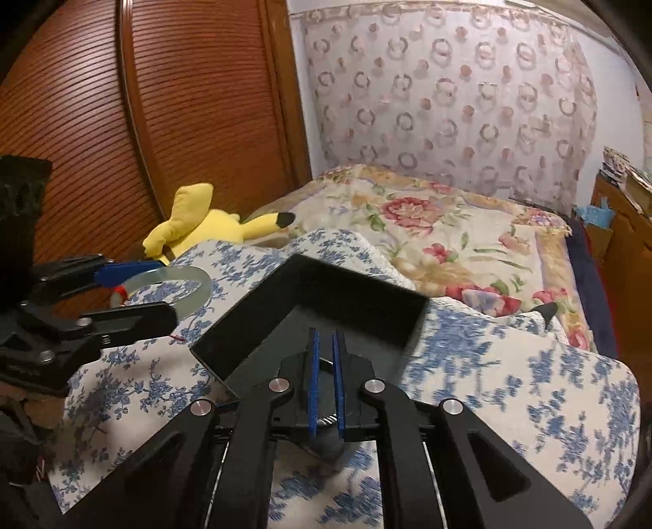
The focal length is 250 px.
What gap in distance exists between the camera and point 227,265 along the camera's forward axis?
1.097ft

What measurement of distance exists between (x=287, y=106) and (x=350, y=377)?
4.458ft

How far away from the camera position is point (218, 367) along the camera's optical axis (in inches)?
7.19

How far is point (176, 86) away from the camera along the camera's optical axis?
580 millimetres

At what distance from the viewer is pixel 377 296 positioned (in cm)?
19.2

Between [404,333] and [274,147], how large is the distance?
1.185 m

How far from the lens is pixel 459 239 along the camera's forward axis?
2.584 ft

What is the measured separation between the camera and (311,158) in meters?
2.107

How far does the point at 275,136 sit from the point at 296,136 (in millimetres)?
282

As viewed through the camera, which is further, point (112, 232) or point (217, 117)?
point (217, 117)

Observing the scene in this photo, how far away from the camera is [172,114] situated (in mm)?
621

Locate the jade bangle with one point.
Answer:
(198, 277)

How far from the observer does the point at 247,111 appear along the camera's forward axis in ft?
2.941

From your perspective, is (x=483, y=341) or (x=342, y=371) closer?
(x=342, y=371)

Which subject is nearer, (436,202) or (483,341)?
(483,341)

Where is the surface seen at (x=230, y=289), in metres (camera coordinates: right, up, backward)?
(-0.114, -0.018, -0.292)

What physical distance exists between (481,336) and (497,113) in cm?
184.7

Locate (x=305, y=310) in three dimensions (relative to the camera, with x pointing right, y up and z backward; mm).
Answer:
(-18, -35, -244)

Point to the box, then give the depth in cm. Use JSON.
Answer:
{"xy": [359, 297], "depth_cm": 20.3}
